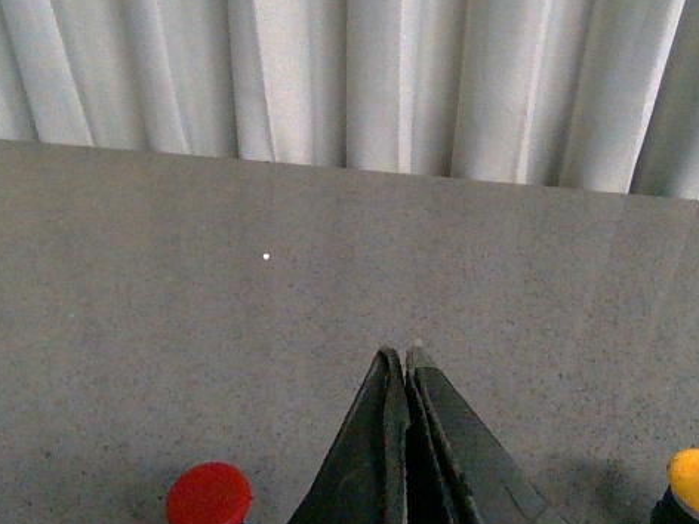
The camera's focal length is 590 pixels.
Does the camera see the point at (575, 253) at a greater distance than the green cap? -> Not visible.
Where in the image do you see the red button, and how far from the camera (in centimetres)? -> (209, 505), 26.1 cm
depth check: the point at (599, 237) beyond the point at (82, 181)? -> No.
